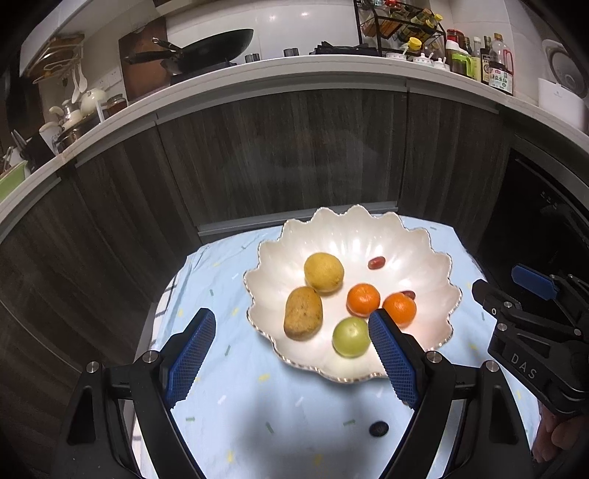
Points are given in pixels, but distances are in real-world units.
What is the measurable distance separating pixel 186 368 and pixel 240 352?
216 millimetres

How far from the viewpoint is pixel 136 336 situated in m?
0.69

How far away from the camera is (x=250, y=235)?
1.486ft

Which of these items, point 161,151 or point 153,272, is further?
point 153,272

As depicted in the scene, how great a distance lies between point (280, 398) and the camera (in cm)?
22.2

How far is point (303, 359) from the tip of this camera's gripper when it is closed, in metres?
0.13

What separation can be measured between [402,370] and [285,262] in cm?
28.1

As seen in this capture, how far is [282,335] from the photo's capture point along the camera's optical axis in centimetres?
25.7

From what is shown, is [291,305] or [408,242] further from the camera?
[408,242]

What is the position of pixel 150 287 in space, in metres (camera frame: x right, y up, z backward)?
(-0.565, -0.147, -0.775)

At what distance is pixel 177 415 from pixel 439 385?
0.958 ft

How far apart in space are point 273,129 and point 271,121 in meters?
0.02

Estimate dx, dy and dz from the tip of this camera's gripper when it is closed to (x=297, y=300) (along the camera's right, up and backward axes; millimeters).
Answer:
(8, -27, -149)

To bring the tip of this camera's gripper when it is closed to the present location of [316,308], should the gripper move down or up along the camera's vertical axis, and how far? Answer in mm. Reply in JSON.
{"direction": "down", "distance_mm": 37}

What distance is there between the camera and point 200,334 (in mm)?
91

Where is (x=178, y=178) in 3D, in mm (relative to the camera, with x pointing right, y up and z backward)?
(-282, 180, -497)

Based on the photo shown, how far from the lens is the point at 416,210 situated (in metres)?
0.60

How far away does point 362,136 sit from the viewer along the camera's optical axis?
45.4cm

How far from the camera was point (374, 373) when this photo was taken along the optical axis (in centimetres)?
18.4

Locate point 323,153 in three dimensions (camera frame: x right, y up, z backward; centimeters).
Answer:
(7.4, 22.2, -48.4)

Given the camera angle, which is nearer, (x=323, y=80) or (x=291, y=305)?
(x=291, y=305)

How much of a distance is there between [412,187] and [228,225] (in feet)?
1.70

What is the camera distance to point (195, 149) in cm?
45.3

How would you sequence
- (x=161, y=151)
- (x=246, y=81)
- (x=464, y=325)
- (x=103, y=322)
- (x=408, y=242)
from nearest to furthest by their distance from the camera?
(x=464, y=325), (x=408, y=242), (x=246, y=81), (x=161, y=151), (x=103, y=322)

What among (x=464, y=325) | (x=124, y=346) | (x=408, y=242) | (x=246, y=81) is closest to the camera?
(x=464, y=325)

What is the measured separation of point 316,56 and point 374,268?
0.41m

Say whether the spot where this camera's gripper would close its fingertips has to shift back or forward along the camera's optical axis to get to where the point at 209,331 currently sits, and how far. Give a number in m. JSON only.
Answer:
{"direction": "back", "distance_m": 0.029}
